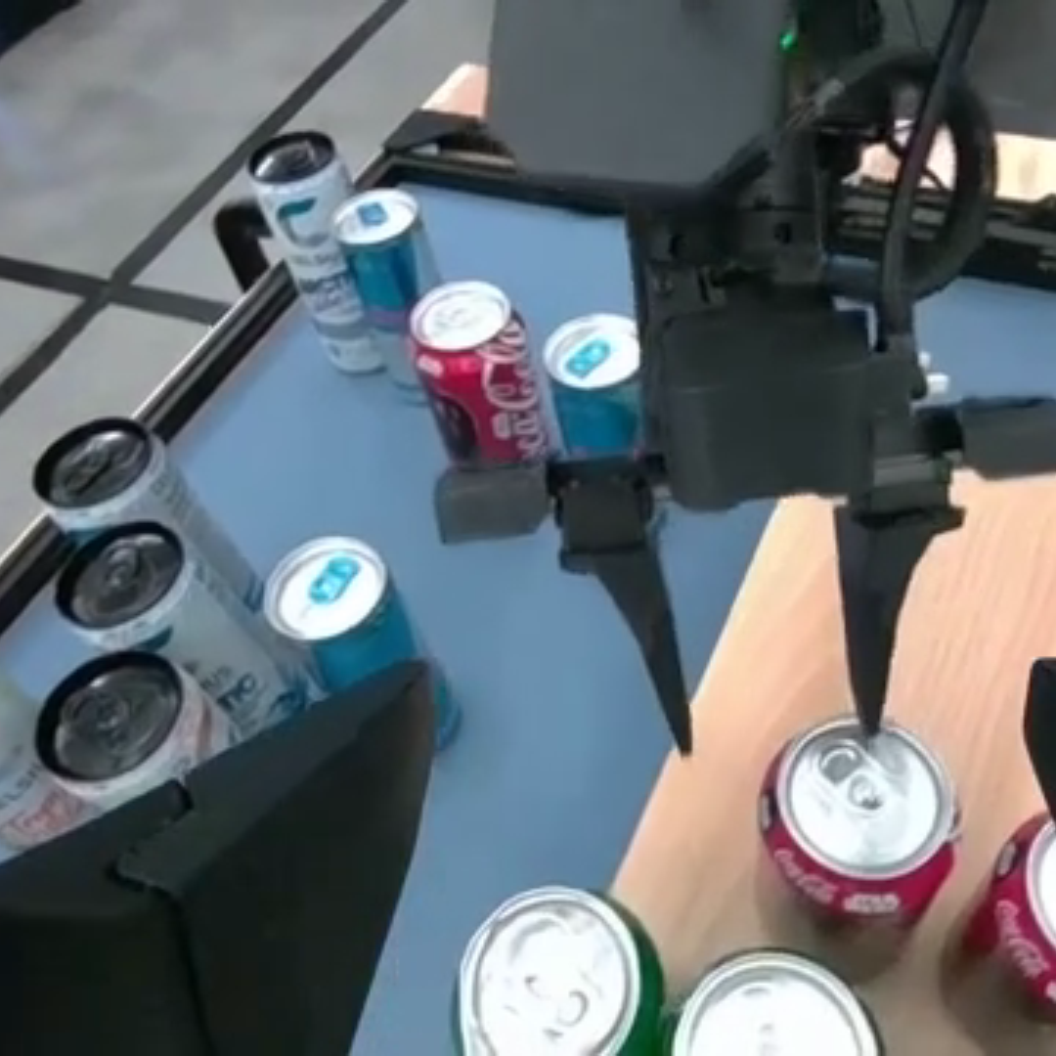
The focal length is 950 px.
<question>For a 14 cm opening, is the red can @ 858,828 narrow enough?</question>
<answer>yes</answer>
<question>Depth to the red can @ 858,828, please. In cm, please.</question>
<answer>28.6 cm</answer>
